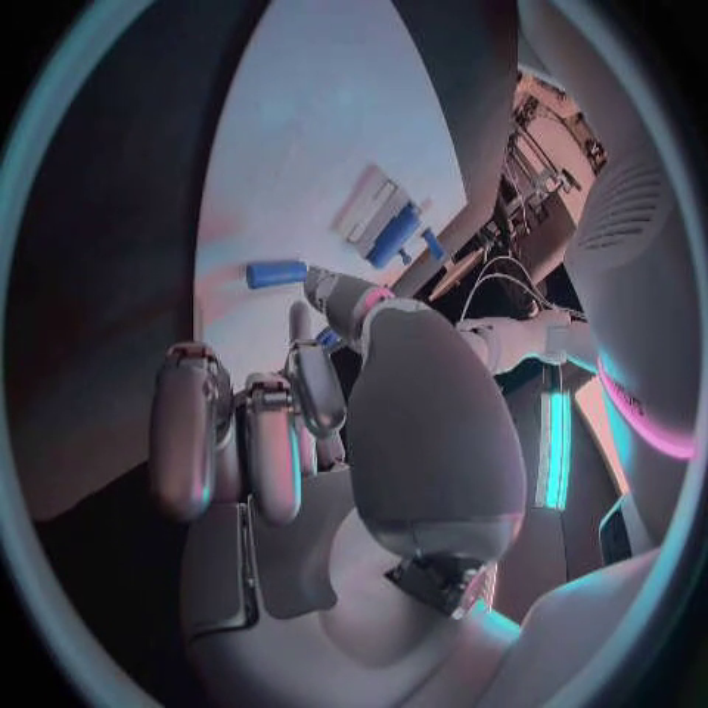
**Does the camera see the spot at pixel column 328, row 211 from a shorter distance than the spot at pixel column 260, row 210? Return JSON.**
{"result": false}

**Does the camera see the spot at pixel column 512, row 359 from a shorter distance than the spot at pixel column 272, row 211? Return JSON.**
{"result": false}

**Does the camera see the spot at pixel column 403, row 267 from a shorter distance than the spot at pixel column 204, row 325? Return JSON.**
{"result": false}

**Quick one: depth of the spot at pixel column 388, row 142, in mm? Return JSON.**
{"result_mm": 109}

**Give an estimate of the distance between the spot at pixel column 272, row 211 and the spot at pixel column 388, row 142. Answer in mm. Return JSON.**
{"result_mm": 91}

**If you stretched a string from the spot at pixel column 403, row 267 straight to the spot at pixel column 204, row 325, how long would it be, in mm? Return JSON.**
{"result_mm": 334}

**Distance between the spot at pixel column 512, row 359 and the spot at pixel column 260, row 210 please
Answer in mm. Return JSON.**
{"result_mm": 516}

